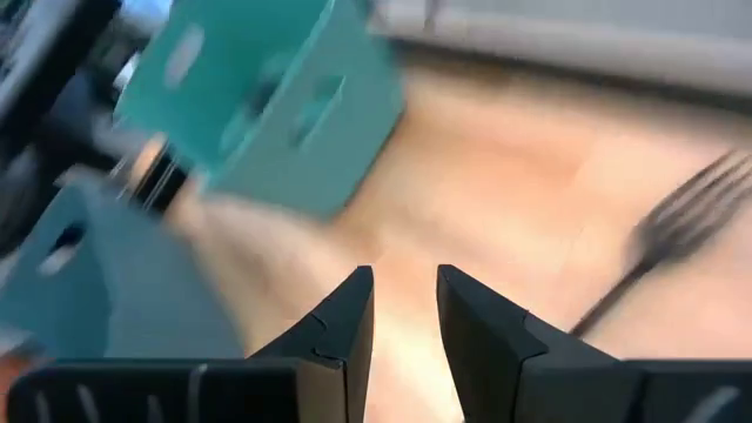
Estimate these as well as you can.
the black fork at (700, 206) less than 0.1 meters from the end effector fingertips No.
